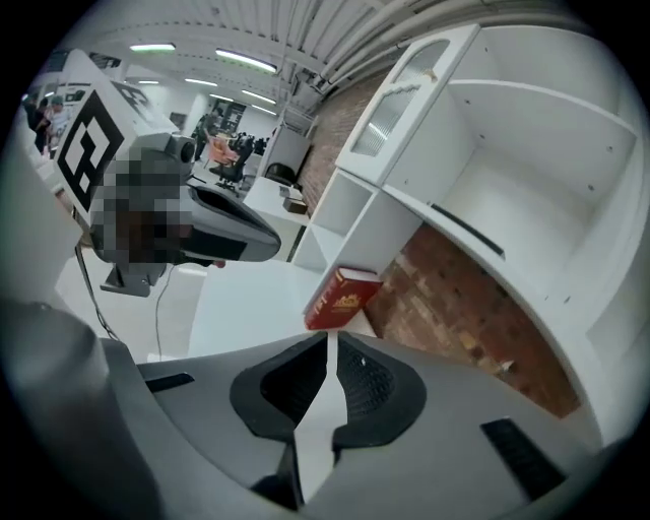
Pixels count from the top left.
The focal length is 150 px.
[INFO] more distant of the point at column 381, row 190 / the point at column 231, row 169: The point at column 231, row 169.
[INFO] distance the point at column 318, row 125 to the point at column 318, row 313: 304.8 centimetres.
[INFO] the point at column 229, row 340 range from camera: 36.5 centimetres.
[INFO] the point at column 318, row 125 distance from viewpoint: 216.4 centimetres.
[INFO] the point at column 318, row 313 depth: 47.7 centimetres.
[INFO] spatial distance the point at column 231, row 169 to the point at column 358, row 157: 306.8 centimetres.
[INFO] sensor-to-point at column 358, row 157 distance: 39.5 centimetres.
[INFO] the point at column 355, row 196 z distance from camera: 60.7 centimetres.
